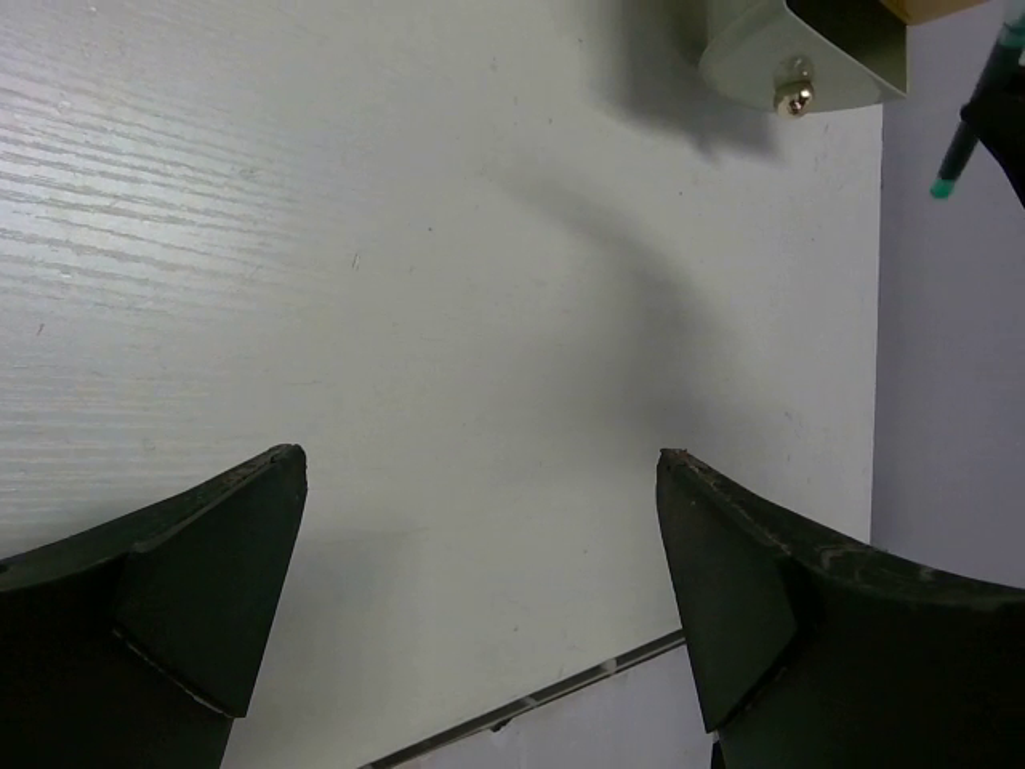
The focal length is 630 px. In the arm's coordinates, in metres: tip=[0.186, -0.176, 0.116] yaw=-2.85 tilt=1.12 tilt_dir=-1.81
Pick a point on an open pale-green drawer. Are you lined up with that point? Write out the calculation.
Open pale-green drawer: at (761, 48)
Spot straight below the gripper: (275, 438)
Gap right in the picture: about 0.217 m
Gap up in the picture: about 0.192 m
Picture right, in the arm's axes = (cos(yaw), sin(yaw)) = (cos(-2.85), sin(-2.85)) = (-0.958, -0.287)
Picture up, in the arm's axes = (-sin(yaw), cos(yaw)) = (0.287, -0.958)
Move = gap right * picture right + gap up * picture up = 0.217 * (-0.958, -0.287) + 0.192 * (0.287, -0.958) = (-0.153, -0.246) m
New position = tip + move = (0.186, -0.176) + (-0.153, -0.246) = (0.033, -0.422) m
Length of the move = sqrt((-0.153)^2 + (-0.246)^2) = 0.290 m
Lined up (within 0.02 m)? 0.290 >= 0.02, so no
